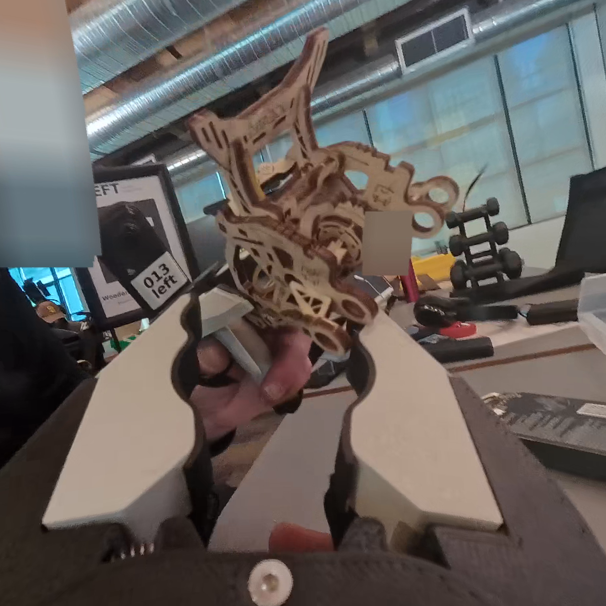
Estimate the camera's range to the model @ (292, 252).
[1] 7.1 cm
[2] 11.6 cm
2
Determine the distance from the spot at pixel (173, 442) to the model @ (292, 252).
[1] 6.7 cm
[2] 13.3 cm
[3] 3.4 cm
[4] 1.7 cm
1
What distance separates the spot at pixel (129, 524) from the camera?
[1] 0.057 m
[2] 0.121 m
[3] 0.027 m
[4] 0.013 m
1
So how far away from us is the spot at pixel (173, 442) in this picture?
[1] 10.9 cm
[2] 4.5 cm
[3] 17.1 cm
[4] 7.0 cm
4
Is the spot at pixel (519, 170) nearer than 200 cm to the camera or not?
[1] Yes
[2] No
2
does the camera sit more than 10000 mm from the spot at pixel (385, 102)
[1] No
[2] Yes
1
